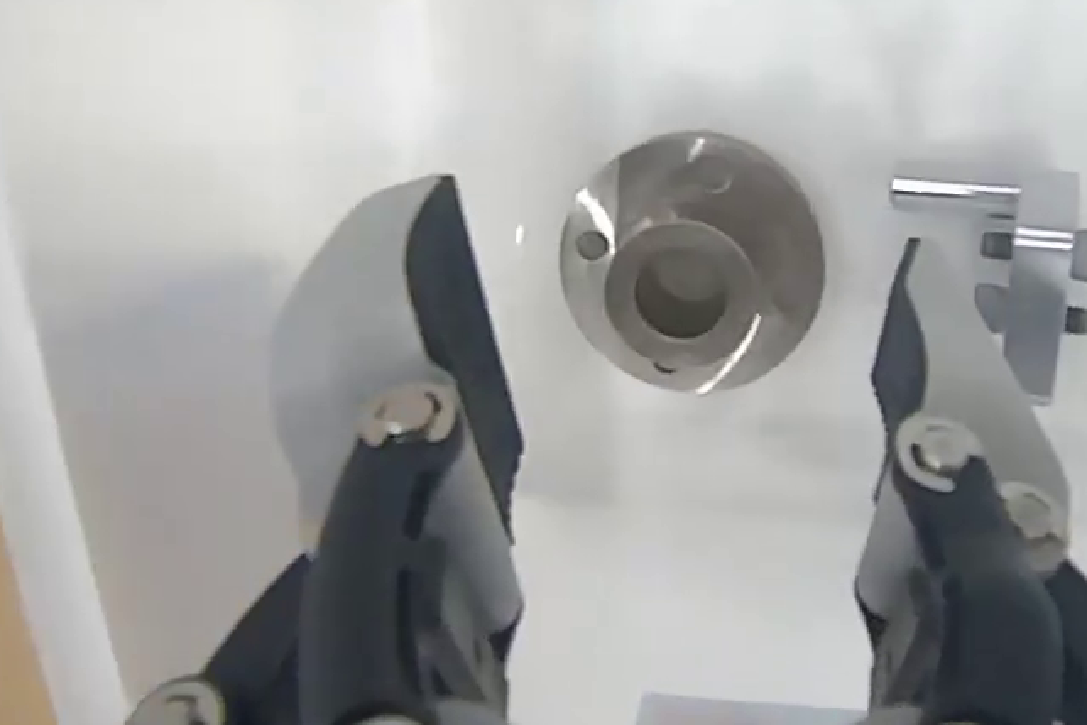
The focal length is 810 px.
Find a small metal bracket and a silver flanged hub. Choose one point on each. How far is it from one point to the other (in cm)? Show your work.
Small metal bracket: pixel (1023, 239), depth ≈ 14.7 cm
Silver flanged hub: pixel (692, 245), depth ≈ 15.6 cm
Offset across the image ≈ 6.0 cm
Depth offset = 15.6 − 14.7 = 0.9 cm
Straight-line distance = √(offset across the image² + depth offset²) = √(6.0² + 0.9²) = 6.1 cm
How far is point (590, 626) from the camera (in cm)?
20.1
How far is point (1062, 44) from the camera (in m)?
0.151
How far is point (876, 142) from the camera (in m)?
0.161
